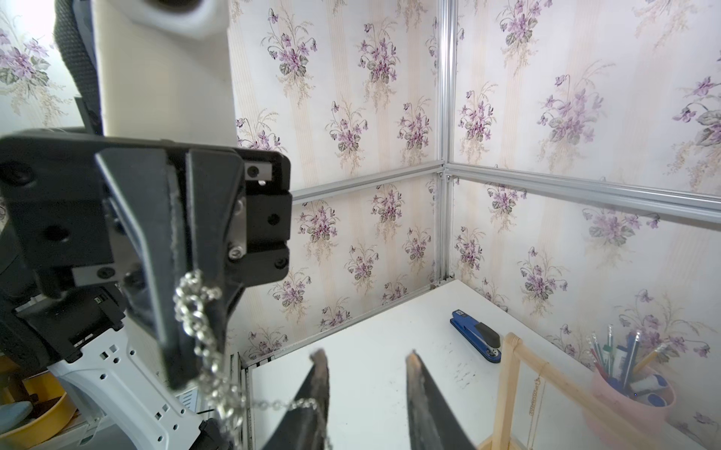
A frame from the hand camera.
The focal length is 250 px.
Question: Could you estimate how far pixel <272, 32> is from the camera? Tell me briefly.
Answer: Measured from the camera, pixel <272, 32> is 0.552 m away.

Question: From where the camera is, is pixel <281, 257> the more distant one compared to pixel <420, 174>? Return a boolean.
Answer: False

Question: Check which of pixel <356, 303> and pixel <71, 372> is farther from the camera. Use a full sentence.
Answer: Measured from the camera, the farther of pixel <356, 303> and pixel <71, 372> is pixel <356, 303>.

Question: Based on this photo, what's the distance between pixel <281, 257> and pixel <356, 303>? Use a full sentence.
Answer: A straight line from pixel <281, 257> to pixel <356, 303> would be 0.742 m long.

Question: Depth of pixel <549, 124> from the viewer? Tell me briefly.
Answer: Pixel <549, 124> has a depth from the camera of 0.559 m.

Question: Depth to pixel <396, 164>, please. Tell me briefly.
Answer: In camera coordinates, pixel <396, 164> has a depth of 0.776 m.

